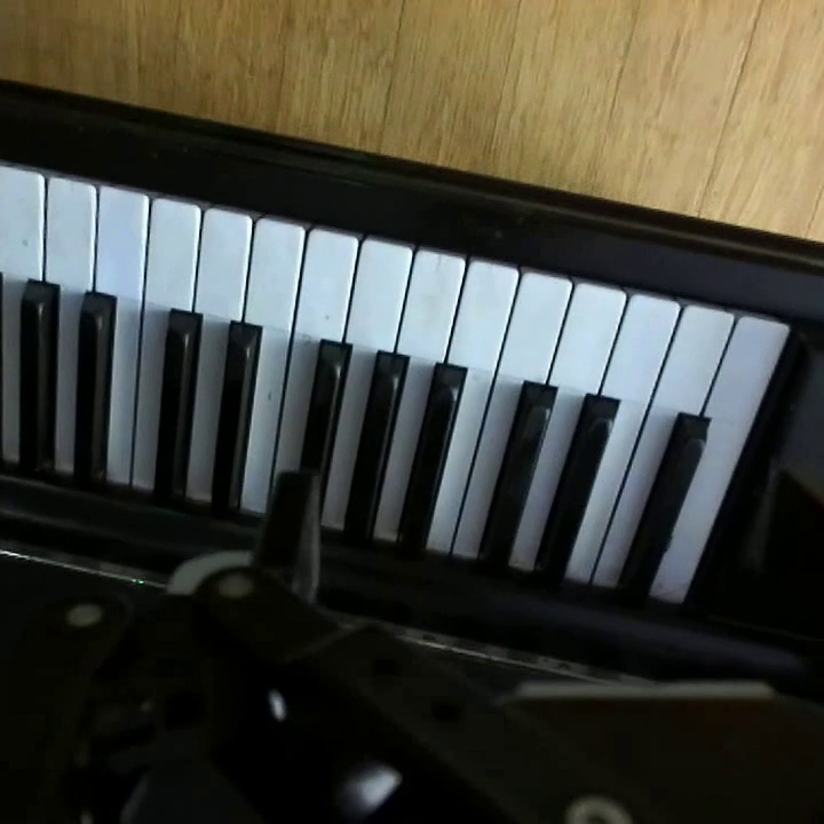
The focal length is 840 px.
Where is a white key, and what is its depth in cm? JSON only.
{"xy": [382, 267], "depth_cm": 36.7}
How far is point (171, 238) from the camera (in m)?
0.372
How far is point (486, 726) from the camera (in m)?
0.083
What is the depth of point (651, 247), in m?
0.367
